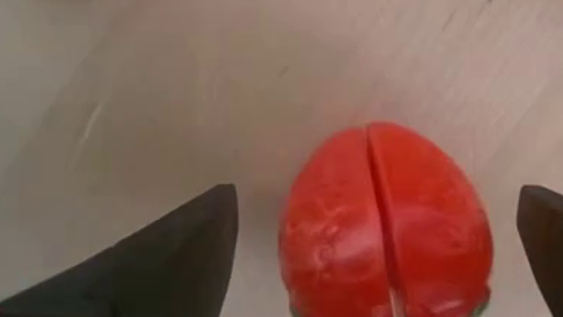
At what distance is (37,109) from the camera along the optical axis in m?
0.109

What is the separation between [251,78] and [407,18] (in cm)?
4.0

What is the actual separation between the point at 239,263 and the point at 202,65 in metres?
0.049

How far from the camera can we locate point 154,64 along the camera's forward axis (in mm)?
108

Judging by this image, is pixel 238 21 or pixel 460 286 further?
pixel 238 21

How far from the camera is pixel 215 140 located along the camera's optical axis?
113mm

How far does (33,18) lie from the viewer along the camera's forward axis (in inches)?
4.10

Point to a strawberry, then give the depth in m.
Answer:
[385, 244], 0.084 m

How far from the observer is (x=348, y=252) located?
0.086 m

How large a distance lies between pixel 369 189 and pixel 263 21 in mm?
46

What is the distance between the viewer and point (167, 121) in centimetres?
11.2

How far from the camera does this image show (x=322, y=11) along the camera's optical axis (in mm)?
108

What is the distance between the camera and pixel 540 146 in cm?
12.0

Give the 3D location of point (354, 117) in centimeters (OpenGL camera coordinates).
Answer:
(1.8, 1.0, -11.5)

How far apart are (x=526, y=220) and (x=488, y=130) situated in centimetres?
3.9

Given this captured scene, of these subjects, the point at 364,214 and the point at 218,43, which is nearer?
the point at 364,214

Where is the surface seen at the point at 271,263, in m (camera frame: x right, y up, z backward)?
(-0.002, -0.026, -0.122)

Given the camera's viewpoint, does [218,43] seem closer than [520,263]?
No
